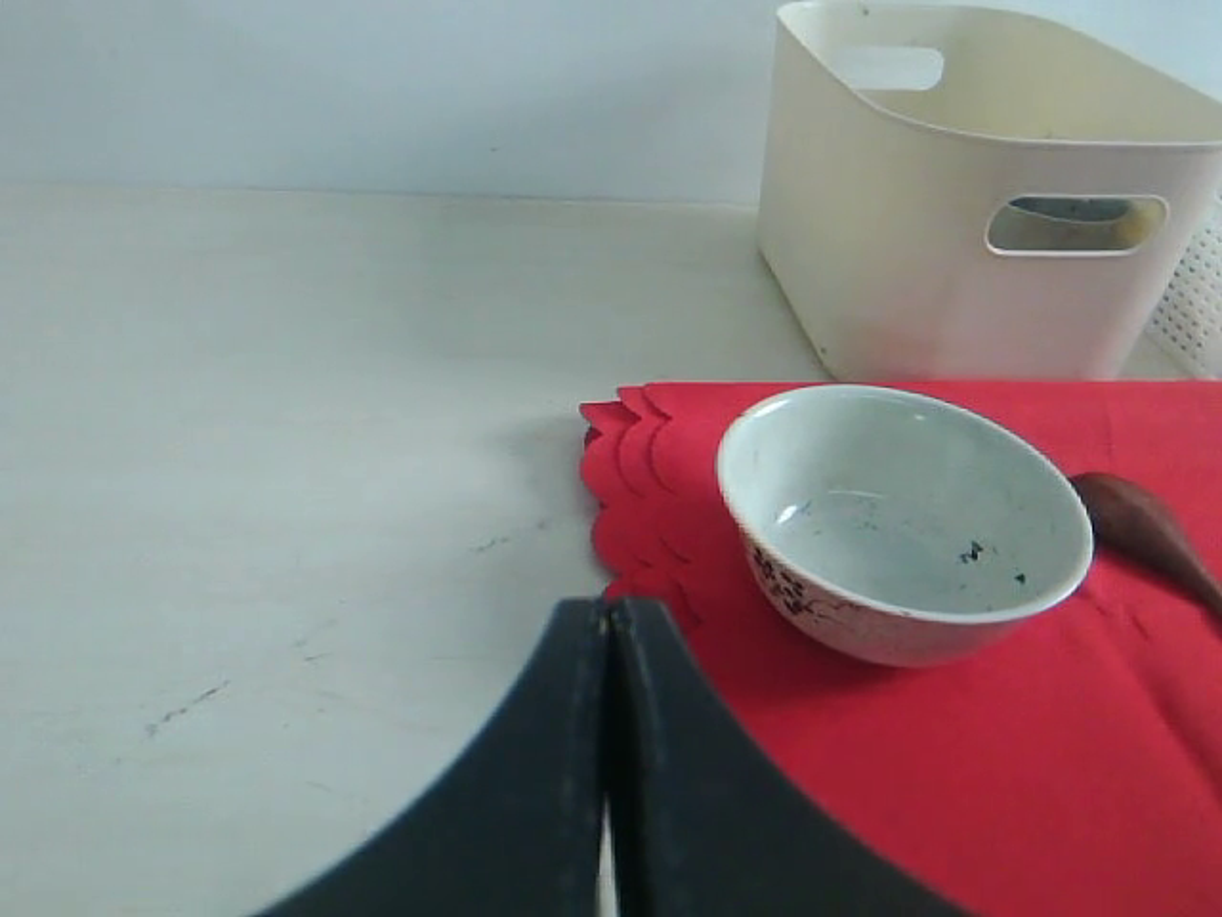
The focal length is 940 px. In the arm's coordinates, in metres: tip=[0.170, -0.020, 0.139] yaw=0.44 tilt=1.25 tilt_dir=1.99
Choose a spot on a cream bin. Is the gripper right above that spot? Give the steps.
Cream bin: at (993, 191)
Where the gripper would land: below the image
Offset right in the image ~ 0.157 m
Offset up in the image ~ 0.279 m
Image right, in the arm's axes = (cos(yaw), sin(yaw)) = (cos(0.44), sin(0.44)) = (0.905, 0.426)
Image up, in the arm's axes = (-sin(yaw), cos(yaw)) = (-0.426, 0.905)
Move = offset right * image right + offset up * image up = 0.157 * (0.905, 0.426) + 0.279 * (-0.426, 0.905) = (0.023, 0.319) m
Goal = tip + move = (0.170, -0.020) + (0.023, 0.319) = (0.193, 0.299) m
Distance to move = sqrt(0.023**2 + 0.319**2) = 0.320 m
Lined up (within 0.02 m)? 0.320 >= 0.02, so no
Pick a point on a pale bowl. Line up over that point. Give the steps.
Pale bowl: at (902, 518)
Where the gripper would land: below the image
Offset right in the image ~ 0.117 m
Offset up in the image ~ 0.179 m
Image right, in the arm's axes = (cos(yaw), sin(yaw)) = (cos(0.44), sin(0.44)) = (0.905, 0.426)
Image up, in the arm's axes = (-sin(yaw), cos(yaw)) = (-0.426, 0.905)
Move = offset right * image right + offset up * image up = 0.117 * (0.905, 0.426) + 0.179 * (-0.426, 0.905) = (0.030, 0.212) m
Goal = tip + move = (0.170, -0.020) + (0.030, 0.212) = (0.200, 0.192) m
Distance to move = sqrt(0.030**2 + 0.212**2) = 0.214 m
Lined up already (within 0.02 m)? 0.214 >= 0.02, so no
